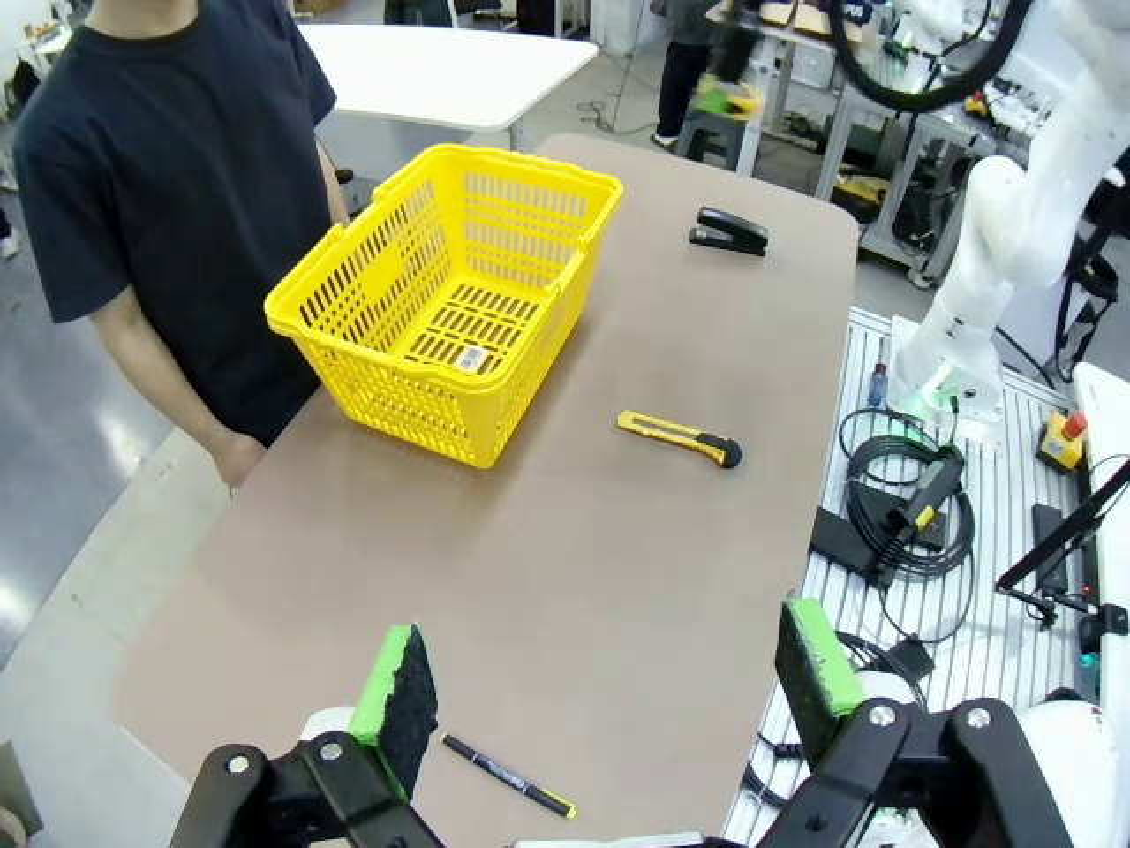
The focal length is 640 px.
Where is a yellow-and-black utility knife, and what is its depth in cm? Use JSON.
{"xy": [719, 449], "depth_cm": 69.3}
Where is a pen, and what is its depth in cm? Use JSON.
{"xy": [535, 794], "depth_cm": 47.9}
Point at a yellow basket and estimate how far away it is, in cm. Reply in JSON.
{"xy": [433, 310], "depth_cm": 81.5}
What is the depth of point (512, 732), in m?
0.519
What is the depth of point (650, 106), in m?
3.223
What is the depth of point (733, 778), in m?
0.492
